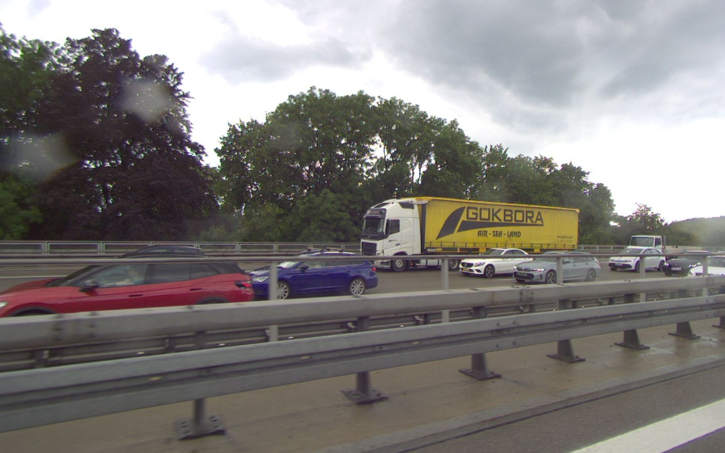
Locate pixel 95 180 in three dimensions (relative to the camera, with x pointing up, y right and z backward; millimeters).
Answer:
(2999, -18234, -31366)

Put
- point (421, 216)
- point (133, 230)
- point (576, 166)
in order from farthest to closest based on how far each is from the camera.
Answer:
point (576, 166)
point (133, 230)
point (421, 216)

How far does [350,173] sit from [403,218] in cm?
1677

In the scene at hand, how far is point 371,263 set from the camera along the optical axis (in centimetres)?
1532

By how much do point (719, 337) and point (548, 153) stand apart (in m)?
72.2

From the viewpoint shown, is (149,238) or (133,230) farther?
(149,238)

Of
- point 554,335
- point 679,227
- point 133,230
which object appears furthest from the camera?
point 679,227

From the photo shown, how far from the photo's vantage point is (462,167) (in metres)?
46.0

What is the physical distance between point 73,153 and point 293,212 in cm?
1657

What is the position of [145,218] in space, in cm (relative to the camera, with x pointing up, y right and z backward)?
(54, -1486, -3133)

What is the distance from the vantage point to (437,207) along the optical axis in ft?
85.4

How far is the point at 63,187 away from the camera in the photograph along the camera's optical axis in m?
31.3

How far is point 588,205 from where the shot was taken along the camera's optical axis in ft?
208

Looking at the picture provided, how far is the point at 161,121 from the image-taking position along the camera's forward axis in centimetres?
3485

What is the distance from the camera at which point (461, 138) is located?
52.0 meters

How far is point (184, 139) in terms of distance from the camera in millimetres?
35254

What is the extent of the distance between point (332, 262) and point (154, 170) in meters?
23.4

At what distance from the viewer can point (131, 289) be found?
8.03m

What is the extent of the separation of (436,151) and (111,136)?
92.3ft

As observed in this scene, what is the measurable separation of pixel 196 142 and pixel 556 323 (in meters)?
38.8

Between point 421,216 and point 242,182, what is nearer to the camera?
point 421,216

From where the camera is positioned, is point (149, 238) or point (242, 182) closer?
point (149, 238)

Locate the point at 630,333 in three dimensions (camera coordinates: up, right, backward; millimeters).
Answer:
(-1342, 3497, -5780)
